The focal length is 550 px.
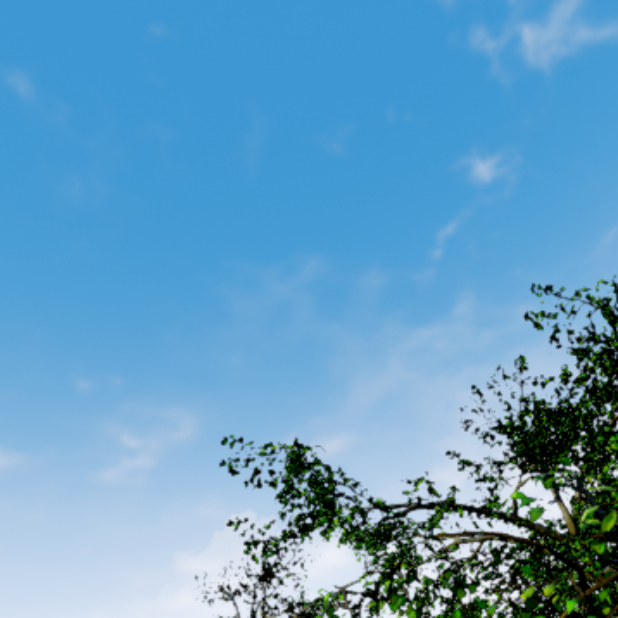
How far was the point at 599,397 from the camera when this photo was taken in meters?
13.2

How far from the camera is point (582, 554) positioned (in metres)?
9.53

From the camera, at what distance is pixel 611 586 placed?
3593 millimetres

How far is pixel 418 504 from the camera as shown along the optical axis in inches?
618

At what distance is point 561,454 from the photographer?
14913 mm
